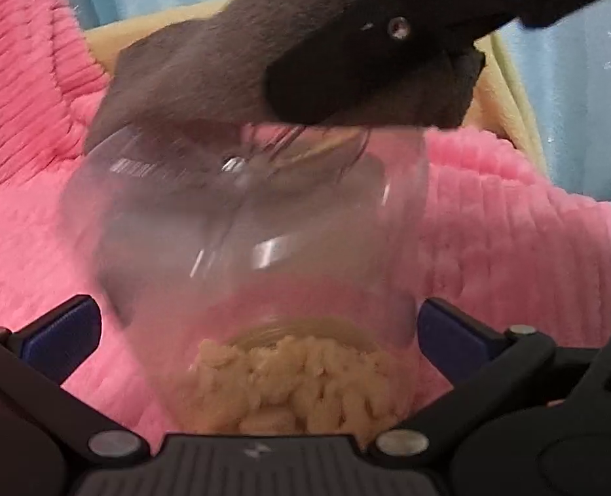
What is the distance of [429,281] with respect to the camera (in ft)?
0.921

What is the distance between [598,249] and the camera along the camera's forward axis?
10.81 inches

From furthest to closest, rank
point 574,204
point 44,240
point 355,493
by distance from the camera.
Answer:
point 44,240 → point 574,204 → point 355,493

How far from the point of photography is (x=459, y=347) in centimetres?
11.3

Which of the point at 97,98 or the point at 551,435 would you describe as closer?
the point at 551,435

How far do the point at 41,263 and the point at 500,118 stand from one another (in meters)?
0.456

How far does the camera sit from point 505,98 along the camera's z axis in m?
0.470

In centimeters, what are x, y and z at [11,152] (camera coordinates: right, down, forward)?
(-34.7, -10.7, 50.8)

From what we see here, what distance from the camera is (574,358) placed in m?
0.091

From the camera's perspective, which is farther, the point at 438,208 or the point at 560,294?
the point at 438,208

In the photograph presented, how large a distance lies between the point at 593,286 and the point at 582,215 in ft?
0.246

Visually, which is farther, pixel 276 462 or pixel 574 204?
pixel 574 204

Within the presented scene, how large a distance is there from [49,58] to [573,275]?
584 mm

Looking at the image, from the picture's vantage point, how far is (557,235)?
11.59 inches

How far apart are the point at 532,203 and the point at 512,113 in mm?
183

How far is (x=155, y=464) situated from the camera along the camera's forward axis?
0.059m

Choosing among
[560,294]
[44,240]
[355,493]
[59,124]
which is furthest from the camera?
[59,124]

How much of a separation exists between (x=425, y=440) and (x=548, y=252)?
25.6cm

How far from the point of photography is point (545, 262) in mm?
277

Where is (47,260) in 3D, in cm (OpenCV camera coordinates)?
(-20.5, 1.4, 36.1)

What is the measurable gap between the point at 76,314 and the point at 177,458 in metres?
0.076

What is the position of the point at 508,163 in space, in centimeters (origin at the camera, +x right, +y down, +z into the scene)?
(17.2, -6.7, 39.3)

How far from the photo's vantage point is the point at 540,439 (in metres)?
0.062
